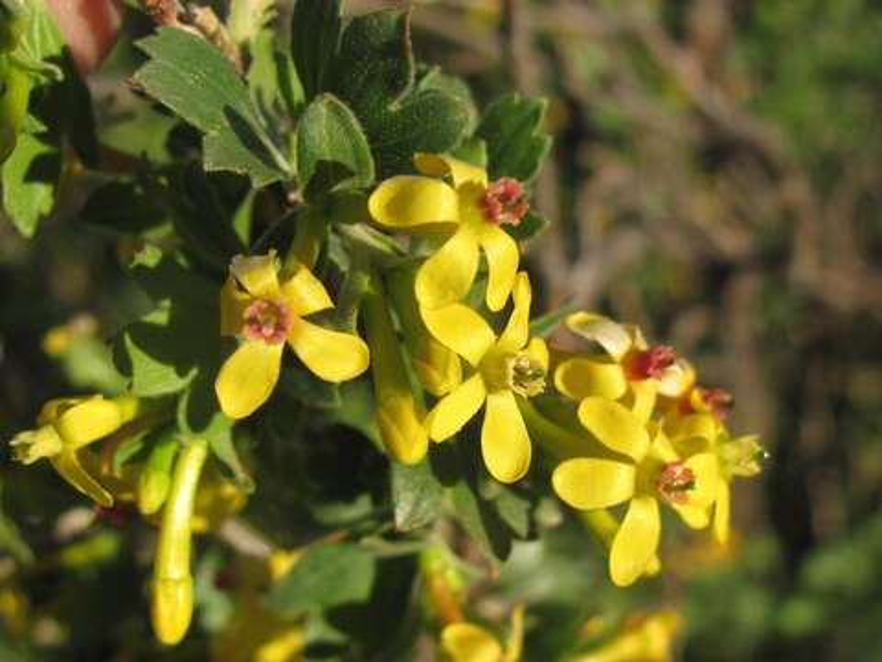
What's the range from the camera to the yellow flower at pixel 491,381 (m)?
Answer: Estimated at 0.135 m.
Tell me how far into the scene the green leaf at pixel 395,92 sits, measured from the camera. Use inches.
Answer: It's 5.5 in away.
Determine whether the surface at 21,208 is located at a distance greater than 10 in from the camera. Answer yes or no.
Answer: No
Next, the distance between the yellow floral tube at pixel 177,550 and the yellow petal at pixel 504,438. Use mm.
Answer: It comes to 32 mm.
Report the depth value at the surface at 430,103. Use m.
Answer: Estimated at 0.139 m.
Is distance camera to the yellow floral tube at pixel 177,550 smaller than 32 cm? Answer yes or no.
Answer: Yes
